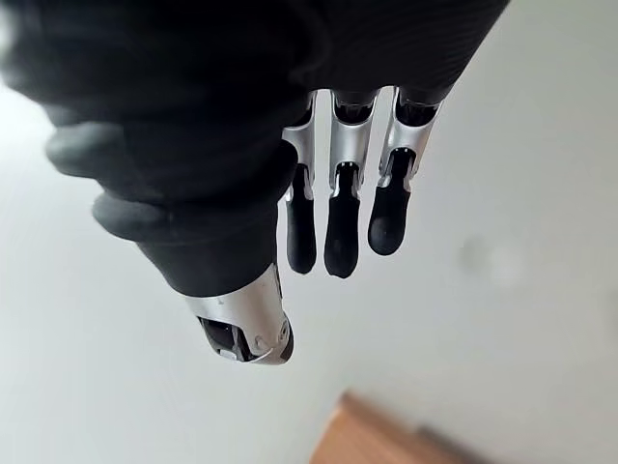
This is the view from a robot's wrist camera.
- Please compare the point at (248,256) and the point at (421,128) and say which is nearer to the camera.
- the point at (248,256)
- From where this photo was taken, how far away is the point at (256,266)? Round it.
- ~7 cm
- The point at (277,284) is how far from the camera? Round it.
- ~9 cm
